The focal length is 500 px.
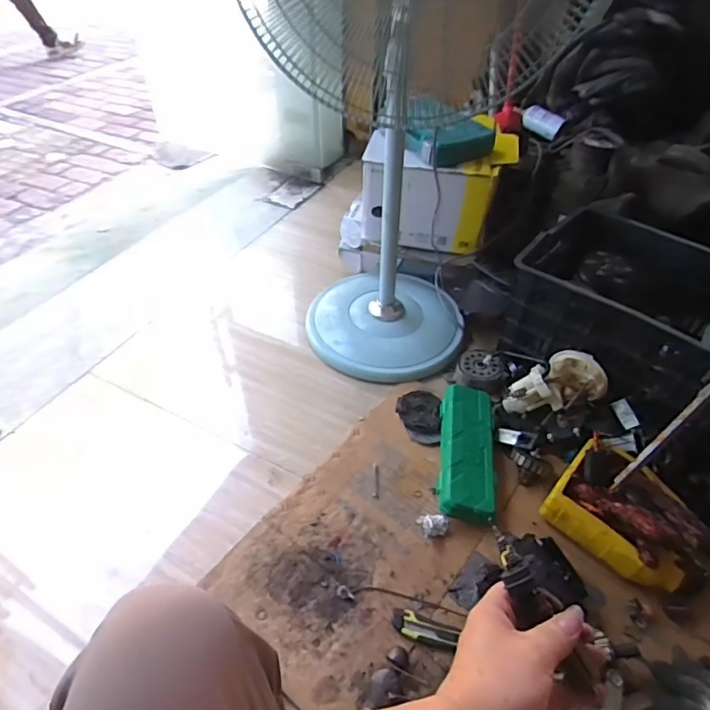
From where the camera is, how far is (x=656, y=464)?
3.042 feet

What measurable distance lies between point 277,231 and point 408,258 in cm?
53.0

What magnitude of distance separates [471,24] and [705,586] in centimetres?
167.1

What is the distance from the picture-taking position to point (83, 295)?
4.685ft

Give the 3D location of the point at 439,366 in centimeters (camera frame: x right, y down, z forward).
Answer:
(19.7, 2.8, 117.1)

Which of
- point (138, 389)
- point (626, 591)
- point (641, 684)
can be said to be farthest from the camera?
point (138, 389)

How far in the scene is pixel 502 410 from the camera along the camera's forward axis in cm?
105.9

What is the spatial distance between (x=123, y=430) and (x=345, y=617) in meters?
0.614

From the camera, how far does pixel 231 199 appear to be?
182.8 centimetres

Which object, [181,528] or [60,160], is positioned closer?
[181,528]

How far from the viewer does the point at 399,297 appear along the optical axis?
128.5 cm

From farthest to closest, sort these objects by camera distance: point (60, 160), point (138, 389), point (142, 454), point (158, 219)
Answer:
point (60, 160)
point (158, 219)
point (138, 389)
point (142, 454)

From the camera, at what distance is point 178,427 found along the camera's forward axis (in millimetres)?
1075

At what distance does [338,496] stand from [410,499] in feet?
0.445

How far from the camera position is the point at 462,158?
125.4 cm

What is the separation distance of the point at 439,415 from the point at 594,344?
0.347m

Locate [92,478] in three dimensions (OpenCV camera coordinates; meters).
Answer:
(-0.516, 0.242, 0.990)

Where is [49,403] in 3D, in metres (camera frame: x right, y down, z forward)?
(-0.683, 0.108, 1.123)

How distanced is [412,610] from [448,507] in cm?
18.2

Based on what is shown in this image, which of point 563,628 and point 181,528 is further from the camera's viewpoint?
point 181,528

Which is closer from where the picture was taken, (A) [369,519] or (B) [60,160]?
(A) [369,519]

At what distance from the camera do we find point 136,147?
8.343 ft

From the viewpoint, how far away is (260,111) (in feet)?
7.578
